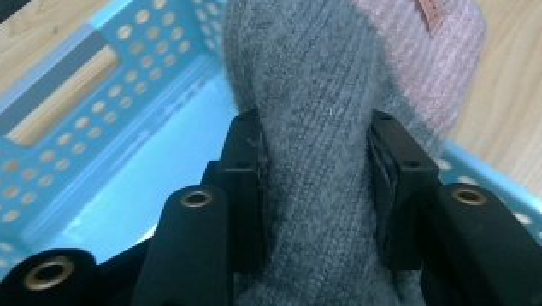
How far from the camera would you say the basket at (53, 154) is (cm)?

25.1cm or so.

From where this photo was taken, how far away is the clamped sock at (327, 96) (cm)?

Maybe 9.5cm.

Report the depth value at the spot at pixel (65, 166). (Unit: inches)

About 10.4in from the camera.

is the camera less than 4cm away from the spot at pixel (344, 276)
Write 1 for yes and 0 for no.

0

